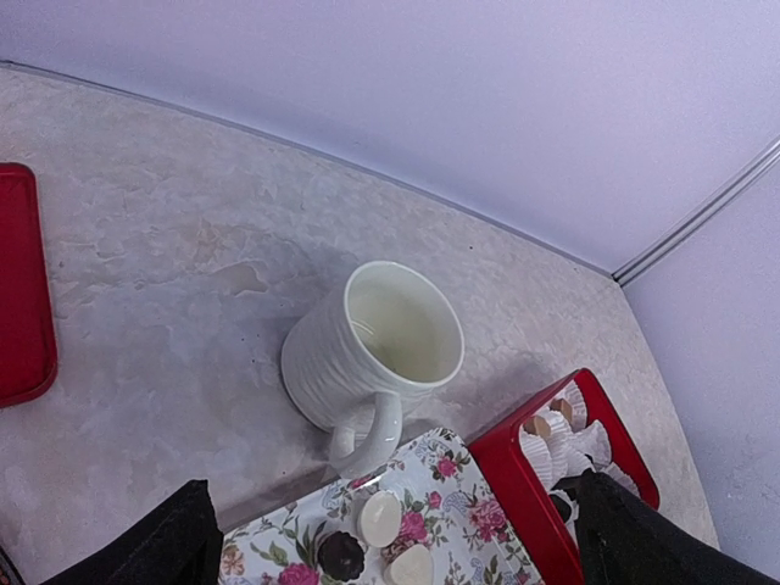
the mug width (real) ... 0.084 m
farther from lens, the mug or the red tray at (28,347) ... The mug
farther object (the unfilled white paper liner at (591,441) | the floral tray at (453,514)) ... The unfilled white paper liner
